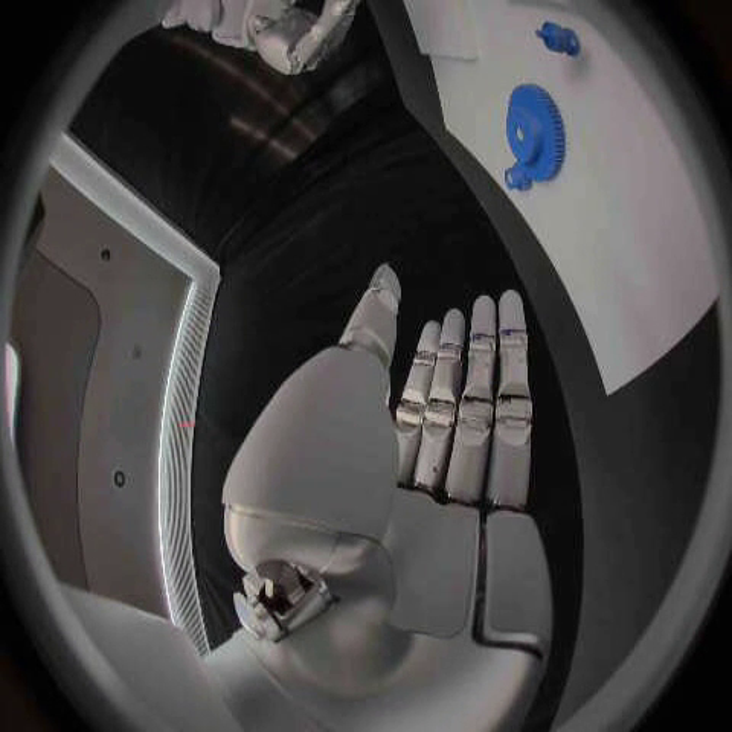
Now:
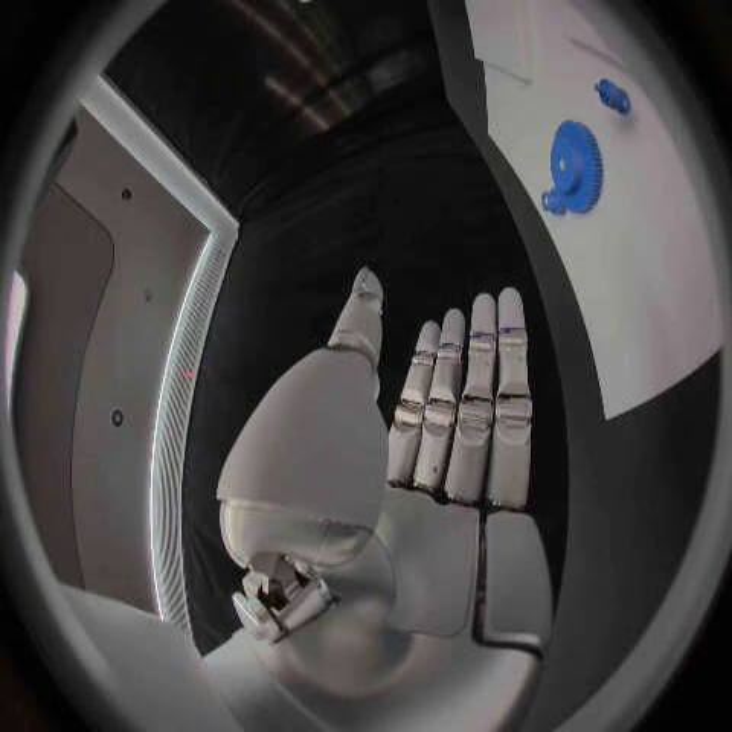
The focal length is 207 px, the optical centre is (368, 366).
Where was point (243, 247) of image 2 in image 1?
[226, 290]
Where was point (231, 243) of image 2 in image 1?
[214, 287]
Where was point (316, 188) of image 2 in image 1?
[290, 218]
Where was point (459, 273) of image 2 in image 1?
[439, 275]
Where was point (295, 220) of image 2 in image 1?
[273, 254]
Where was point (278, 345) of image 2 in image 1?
[270, 381]
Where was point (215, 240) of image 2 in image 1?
[198, 287]
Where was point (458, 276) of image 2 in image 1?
[438, 278]
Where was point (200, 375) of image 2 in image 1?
[197, 424]
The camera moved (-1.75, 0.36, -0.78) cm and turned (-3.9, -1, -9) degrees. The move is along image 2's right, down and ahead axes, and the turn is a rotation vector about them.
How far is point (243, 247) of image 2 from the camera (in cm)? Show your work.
Same point in image 1: (226, 290)
Lens distortion: too large to triangulate
Estimated depth ≈ 143.6 cm
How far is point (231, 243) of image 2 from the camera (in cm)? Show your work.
Same point in image 1: (214, 287)
Lens distortion: too large to triangulate
Estimated depth ≈ 153.6 cm
